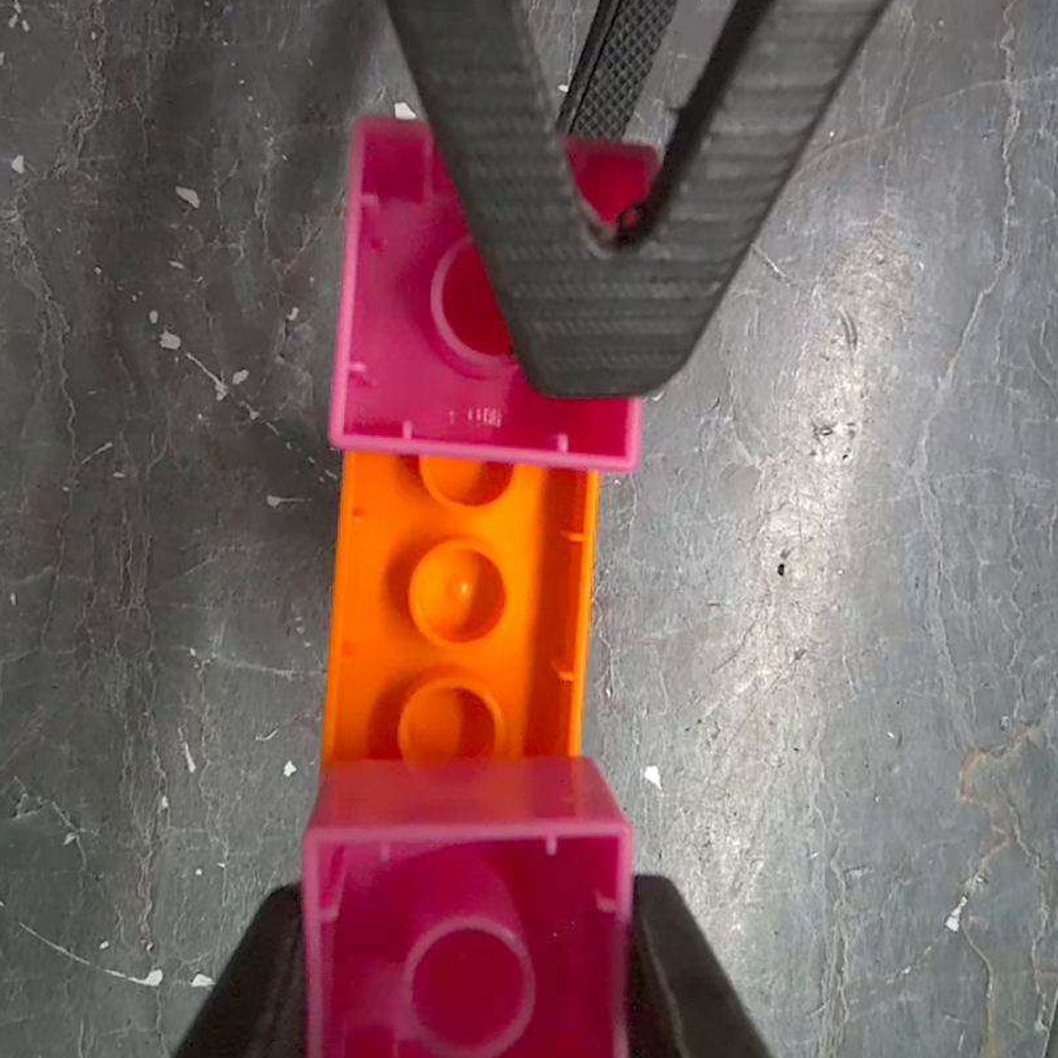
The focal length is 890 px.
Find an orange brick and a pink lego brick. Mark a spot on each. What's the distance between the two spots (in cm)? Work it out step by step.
Orange brick: pixel (467, 541), depth ~ 9.7 cm
Pink lego brick: pixel (467, 866), depth ~ 8.2 cm
Gap across the image ~ 2.7 cm
Depth gap = 9.7 - 8.2 = 1.5 cm
Straight-line distance = sqrt(gap across the image**2 + depth gap**2) = sqrt(2.7**2 + 1.5**2) = 3.1 cm
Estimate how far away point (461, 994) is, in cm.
7.9
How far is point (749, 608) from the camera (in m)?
0.239
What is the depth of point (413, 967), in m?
0.079
